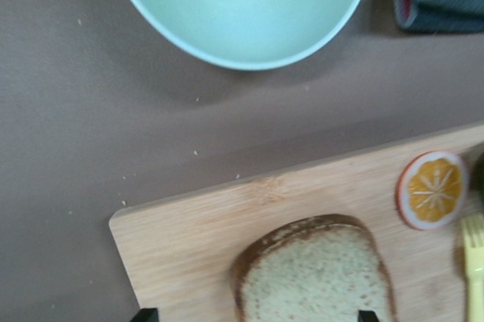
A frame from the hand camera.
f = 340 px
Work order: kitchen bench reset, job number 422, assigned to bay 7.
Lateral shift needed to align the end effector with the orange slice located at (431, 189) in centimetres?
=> Just about 11.7 cm right.
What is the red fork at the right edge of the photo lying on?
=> The fork is yellow; it's on the board.
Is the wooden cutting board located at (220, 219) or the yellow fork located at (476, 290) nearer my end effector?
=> It's the wooden cutting board that's closer.
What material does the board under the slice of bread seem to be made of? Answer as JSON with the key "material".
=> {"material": "wood"}
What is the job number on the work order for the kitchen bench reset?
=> The job number is 422.
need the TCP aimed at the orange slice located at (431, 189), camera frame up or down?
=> Up, as the camera sees it.
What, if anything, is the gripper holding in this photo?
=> The gripper doesn't appear to be holding anything.
